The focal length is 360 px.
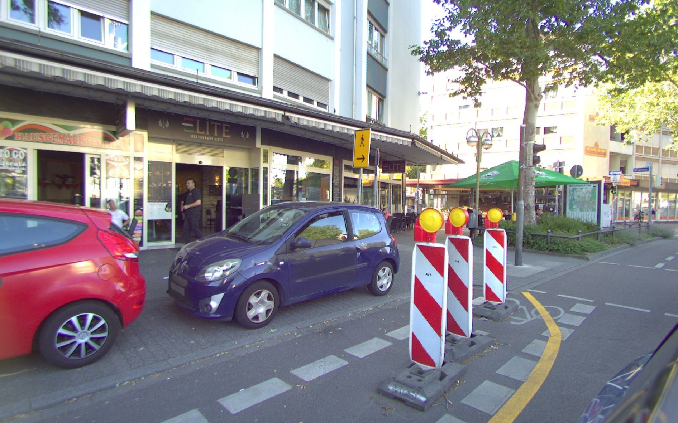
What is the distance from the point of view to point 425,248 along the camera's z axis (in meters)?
10.9

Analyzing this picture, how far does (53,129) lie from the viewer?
739 centimetres

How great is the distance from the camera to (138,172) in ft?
28.1

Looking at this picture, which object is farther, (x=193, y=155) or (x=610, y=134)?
(x=610, y=134)

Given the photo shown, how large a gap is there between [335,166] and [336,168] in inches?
4.5

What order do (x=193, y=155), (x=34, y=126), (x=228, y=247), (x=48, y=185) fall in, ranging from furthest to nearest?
(x=48, y=185), (x=193, y=155), (x=34, y=126), (x=228, y=247)

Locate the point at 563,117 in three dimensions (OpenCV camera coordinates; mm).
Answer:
(18523, -7464, 29659)

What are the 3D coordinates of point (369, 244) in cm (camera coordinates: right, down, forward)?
(47, 50, 555)

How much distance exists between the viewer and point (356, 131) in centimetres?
865

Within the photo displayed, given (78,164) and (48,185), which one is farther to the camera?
(78,164)

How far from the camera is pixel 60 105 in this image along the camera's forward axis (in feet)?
24.5

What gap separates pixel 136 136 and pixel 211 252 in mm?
5741

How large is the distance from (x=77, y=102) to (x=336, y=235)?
261 inches

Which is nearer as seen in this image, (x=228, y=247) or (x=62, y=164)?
(x=228, y=247)

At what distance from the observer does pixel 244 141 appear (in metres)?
10.4

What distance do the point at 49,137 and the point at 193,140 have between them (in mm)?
3365

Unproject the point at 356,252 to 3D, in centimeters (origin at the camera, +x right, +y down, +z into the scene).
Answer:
(26, 59, 536)

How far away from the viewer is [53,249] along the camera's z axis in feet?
9.98

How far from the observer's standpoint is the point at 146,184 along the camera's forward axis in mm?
9311

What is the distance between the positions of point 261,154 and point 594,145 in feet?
99.5

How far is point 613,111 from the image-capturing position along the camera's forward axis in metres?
25.5

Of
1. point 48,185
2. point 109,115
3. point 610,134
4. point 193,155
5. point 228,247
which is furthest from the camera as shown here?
point 610,134

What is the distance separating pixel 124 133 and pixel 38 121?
1.57 m
